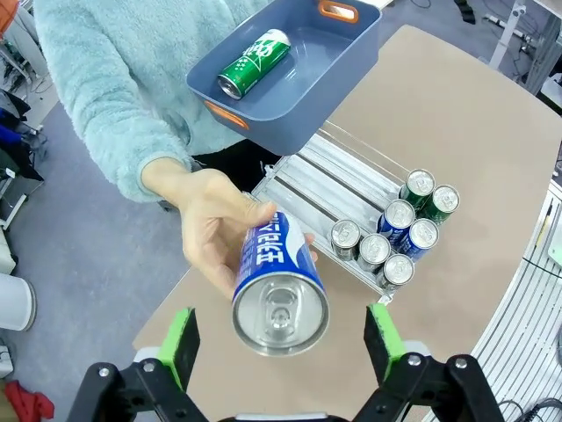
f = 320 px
How far away from the viewer does the green can @ (254, 63) sit? Answer in a sentence.
The depth of the green can @ (254, 63) is 451 mm.
How far does the blue bin @ (309, 54) lie from the point of view of this shot? Answer in a sentence.
Looking through the camera, the blue bin @ (309, 54) is about 493 mm away.
camera-to-spot at pixel (507, 252) minus camera-to-spot at pixel (374, 14)? Answer in a sentence.
Along the optical axis, the spot at pixel (507, 252) is offset behind the spot at pixel (374, 14) by 168 mm.
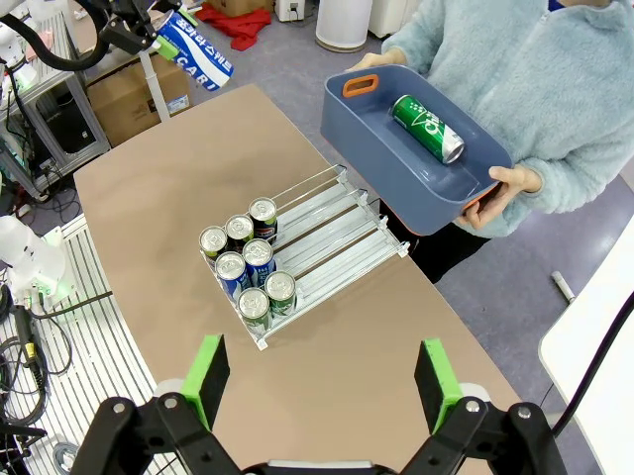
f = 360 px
How far away from the viewer does the bin @ (375, 157) sit? Answer in a sentence.
The depth of the bin @ (375, 157) is 504 mm.
How far does the spot at pixel (617, 309) lie from the point of view of this shot? Answer in a sentence.
Looking through the camera, the spot at pixel (617, 309) is about 755 mm away.
camera-to-spot at pixel (50, 170) minus camera-to-spot at pixel (544, 165)? Answer in a sentence.
Along the optical axis, the spot at pixel (50, 170) is offset behind the spot at pixel (544, 165) by 1090 mm.
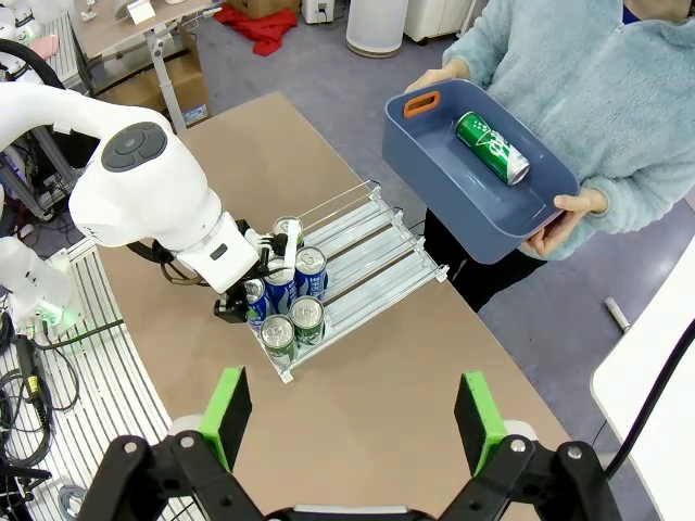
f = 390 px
How far away from the viewer does the spot at pixel (273, 147) sit? Answer in a sentence.
The depth of the spot at pixel (273, 147) is 898 mm.
How far does the green can @ (490, 147) lie from the point of view of this shot? Answer in a sentence.
Looking through the camera, the green can @ (490, 147) is about 611 mm away.
camera-to-spot at pixel (206, 62) minus camera-to-counter @ (357, 357)? Answer in a sentence.
Along the optical axis, the spot at pixel (206, 62) is offset behind the counter @ (357, 357) by 1624 mm.
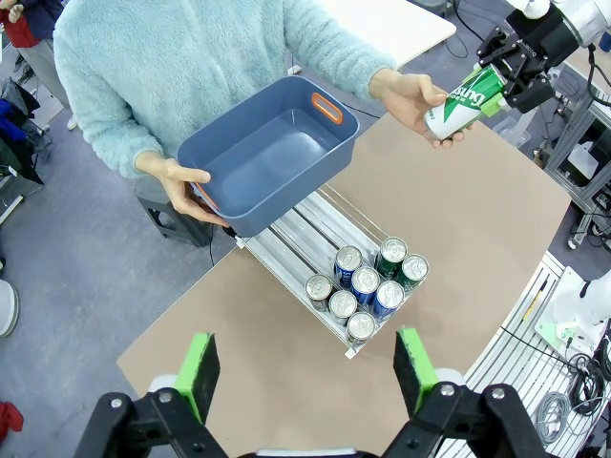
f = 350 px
How far away from the viewer does the spot at pixel (132, 193) sit? Answer in a sentence.
The depth of the spot at pixel (132, 193) is 1980 mm.
How far does the dispenser @ (299, 239) lie from the point of view of this shot? Answer in a sentence.
Looking through the camera, the dispenser @ (299, 239) is about 810 mm away.
camera-to-spot at pixel (462, 190) minus camera-to-spot at pixel (247, 117)? Answer in a sentence.
Along the optical axis, the spot at pixel (462, 190) is offset behind the spot at pixel (247, 117) by 218 mm.
